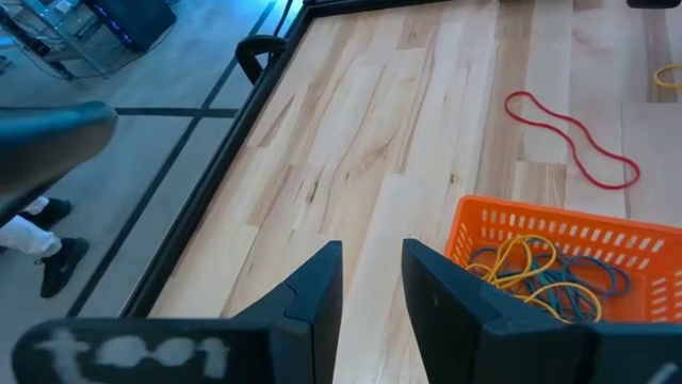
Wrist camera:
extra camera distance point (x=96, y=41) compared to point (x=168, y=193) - 113.9 cm
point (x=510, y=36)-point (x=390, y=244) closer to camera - Point (x=390, y=244)
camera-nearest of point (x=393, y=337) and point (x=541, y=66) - Point (x=393, y=337)
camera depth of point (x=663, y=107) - 32.8 cm
